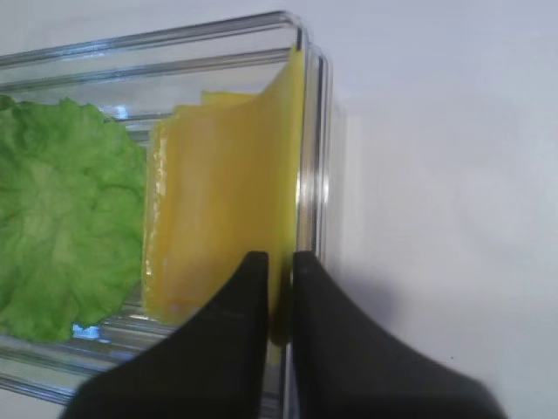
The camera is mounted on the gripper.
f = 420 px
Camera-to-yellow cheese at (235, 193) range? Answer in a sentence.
I'd estimate 0.164 metres.

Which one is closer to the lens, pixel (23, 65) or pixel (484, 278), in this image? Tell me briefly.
Looks like pixel (484, 278).

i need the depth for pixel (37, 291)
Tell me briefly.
Roughly 0.208 metres from the viewpoint.

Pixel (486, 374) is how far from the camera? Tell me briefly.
0.165 metres from the camera.

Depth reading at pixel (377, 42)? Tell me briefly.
0.196 metres or so.

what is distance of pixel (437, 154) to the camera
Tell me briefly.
0.181 metres from the camera.

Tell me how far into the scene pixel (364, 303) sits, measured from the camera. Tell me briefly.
Estimated at 0.185 metres.

